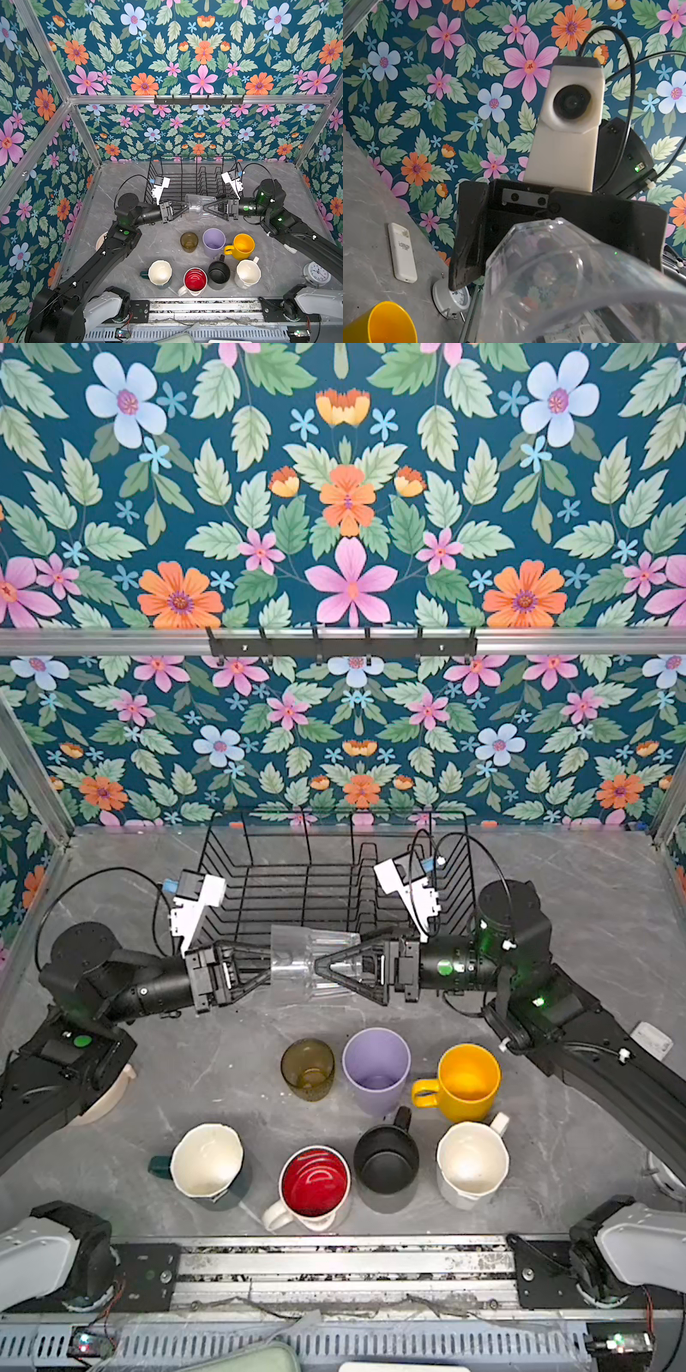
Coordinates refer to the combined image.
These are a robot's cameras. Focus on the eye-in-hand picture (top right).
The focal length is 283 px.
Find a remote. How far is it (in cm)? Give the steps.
Location: (402, 252)
Edges: (398, 224), (406, 282)
Size in the image = √((406 - 398)² + (282 - 224)²) = 59 px
Physical size ≈ 13.3 cm
Distance from the camera = focal length × physical size / size in the image = 283 × 13.3 / 59 = 63.8 cm
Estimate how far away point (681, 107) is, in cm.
65.7
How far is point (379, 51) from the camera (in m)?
0.732
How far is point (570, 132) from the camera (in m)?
0.179
